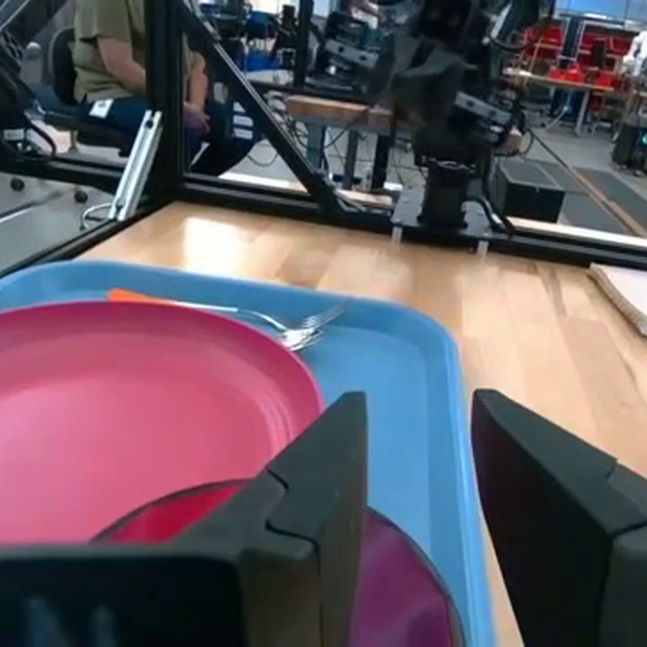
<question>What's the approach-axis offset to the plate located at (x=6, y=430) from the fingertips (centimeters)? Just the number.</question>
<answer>17.3</answer>
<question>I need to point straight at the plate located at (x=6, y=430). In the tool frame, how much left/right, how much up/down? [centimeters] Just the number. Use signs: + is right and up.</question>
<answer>[-20.8, -10.8]</answer>
